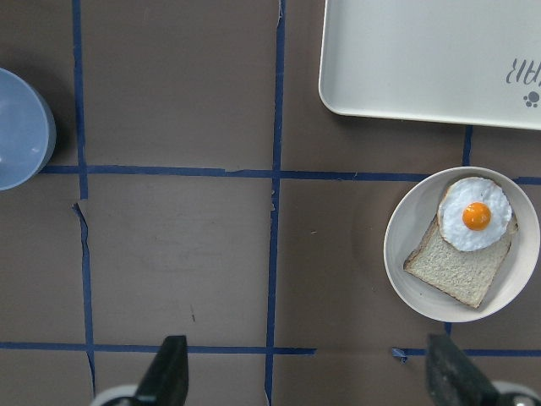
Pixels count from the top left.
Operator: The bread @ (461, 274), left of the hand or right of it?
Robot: right
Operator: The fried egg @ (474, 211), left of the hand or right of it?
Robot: right
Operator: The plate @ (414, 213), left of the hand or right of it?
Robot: right
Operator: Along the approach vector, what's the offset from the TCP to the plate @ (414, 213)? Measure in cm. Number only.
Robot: 34.4
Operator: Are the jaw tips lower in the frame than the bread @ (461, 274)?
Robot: yes
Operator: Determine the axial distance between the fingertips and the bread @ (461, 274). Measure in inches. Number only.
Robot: 13.2
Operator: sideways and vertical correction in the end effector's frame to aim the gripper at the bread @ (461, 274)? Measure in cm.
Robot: 22.4 to the right / 6.9 down
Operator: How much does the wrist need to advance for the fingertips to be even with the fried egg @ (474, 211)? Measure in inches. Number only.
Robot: 12.5
